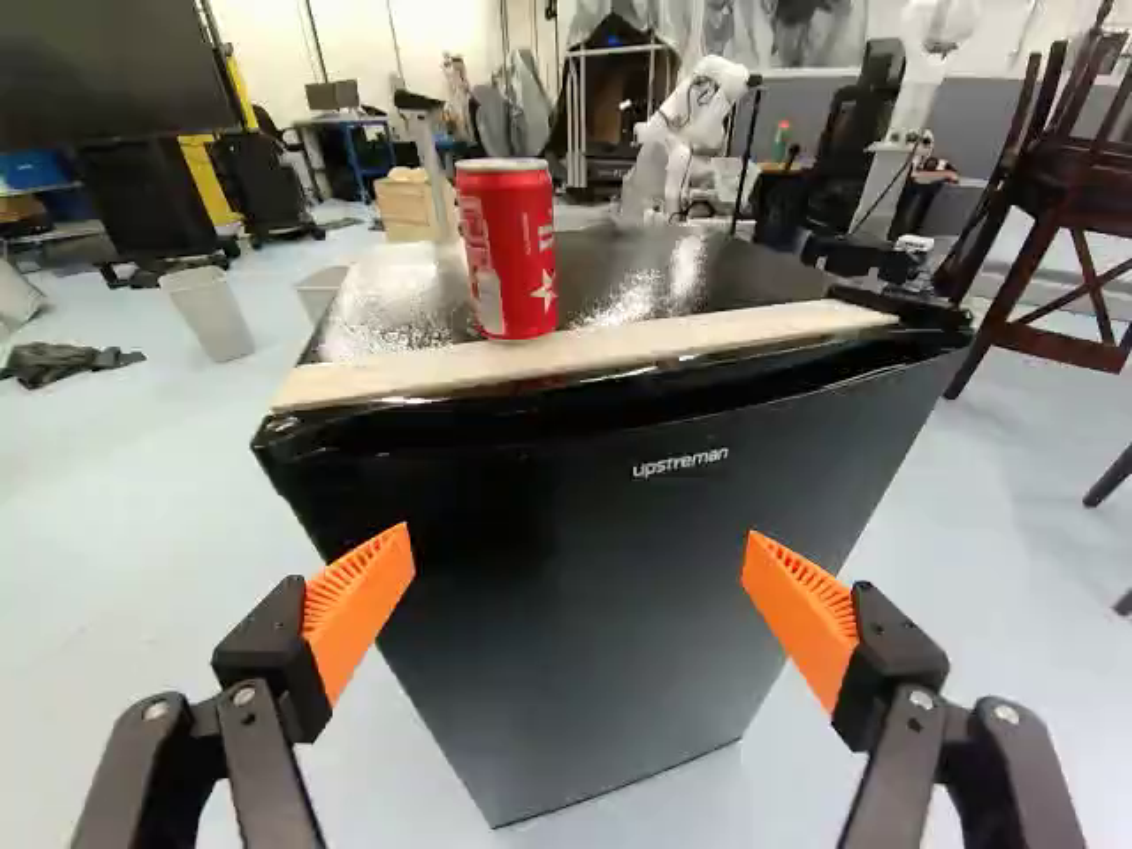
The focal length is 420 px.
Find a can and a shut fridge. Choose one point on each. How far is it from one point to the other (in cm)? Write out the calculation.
Can: at (508, 257), depth ≈ 25.6 cm
Shut fridge: at (708, 266), depth ≈ 44.1 cm
Offset across the image ≈ 19.1 cm
Depth offset = 44.1 - 25.6 = 18.5 cm
Distance = √(offset across the image² + depth offset²) = √(19.1² + 18.5²) = 26.6 cm
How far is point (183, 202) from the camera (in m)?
3.011
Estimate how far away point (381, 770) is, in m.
0.732
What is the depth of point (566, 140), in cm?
516.1
